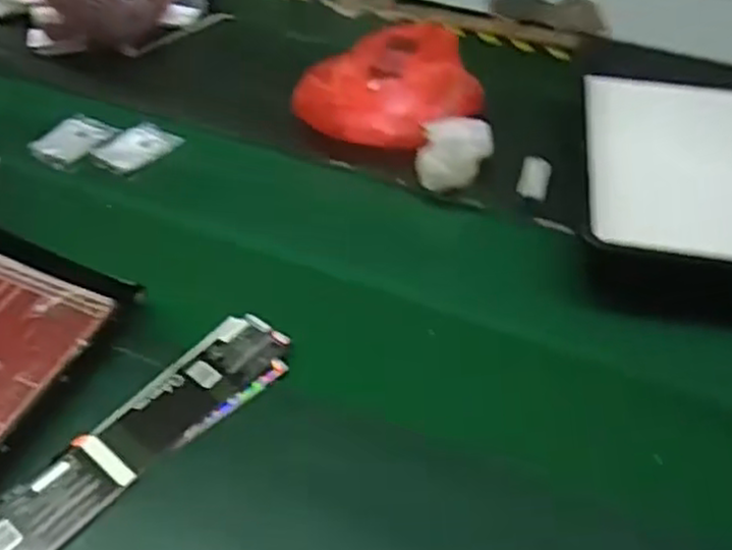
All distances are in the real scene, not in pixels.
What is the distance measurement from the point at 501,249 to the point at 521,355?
150 mm

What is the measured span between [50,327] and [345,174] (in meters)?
0.479

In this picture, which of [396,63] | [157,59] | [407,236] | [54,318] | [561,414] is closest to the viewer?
[54,318]

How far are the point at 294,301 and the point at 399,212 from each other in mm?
197

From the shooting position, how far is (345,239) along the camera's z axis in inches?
42.26

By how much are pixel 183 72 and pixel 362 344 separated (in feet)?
2.338

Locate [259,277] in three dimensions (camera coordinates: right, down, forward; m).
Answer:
(-0.152, 0.004, 1.059)

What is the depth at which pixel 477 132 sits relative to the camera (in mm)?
1072

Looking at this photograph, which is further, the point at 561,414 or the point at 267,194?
the point at 267,194

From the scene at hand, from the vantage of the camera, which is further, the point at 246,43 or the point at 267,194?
the point at 246,43

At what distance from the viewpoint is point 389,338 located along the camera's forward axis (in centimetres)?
105.0

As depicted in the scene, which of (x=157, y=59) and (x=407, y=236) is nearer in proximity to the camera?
(x=407, y=236)

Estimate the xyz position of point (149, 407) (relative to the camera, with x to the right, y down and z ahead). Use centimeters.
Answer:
(-24.5, 15.0, 84.3)

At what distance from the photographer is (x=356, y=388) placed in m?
1.040

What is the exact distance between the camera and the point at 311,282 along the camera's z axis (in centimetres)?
106.3

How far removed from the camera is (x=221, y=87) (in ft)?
4.769

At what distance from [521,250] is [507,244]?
0.83 inches

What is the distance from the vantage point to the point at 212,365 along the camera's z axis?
2.862 ft

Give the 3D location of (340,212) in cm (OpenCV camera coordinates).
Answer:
(-3.7, -9.1, 109.0)

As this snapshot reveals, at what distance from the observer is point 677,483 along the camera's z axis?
0.869 m

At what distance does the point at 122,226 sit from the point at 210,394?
0.327m

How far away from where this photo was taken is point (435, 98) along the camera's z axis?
115.0cm

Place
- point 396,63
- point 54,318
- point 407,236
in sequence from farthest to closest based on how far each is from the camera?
point 396,63, point 407,236, point 54,318
